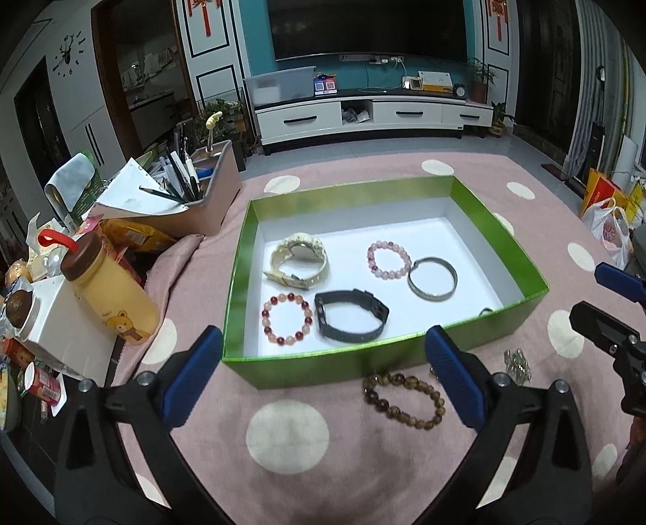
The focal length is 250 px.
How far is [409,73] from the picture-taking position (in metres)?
1.62

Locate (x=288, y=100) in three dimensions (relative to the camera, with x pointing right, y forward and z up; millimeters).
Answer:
(-245, 1495, 1101)

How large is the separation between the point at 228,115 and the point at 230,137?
8.25 inches

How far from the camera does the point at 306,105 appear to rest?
150.8 centimetres

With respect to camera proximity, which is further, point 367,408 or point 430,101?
point 430,101

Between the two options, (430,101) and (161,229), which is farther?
(430,101)

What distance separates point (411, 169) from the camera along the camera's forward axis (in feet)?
1.52

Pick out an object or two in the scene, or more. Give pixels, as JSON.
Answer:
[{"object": "small ring", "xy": [485, 311]}, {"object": "black band", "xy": [350, 318]}, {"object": "metal bangle", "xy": [432, 278]}, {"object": "yellow bear bottle", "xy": [108, 291]}, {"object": "red-orange bead bracelet", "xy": [286, 318]}, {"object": "brown bead bracelet", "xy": [403, 399]}]

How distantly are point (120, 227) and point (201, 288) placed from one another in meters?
0.15

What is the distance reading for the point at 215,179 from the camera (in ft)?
1.20

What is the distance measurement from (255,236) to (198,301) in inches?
4.37

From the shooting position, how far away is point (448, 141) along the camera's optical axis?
1.73m

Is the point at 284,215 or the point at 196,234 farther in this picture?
the point at 196,234

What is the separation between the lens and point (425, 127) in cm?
170.2

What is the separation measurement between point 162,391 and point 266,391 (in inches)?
6.37

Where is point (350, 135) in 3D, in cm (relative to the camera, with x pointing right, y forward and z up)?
(21.2, 174.9, 93.4)

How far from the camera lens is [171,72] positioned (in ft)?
7.79

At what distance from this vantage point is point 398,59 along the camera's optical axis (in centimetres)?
151.6
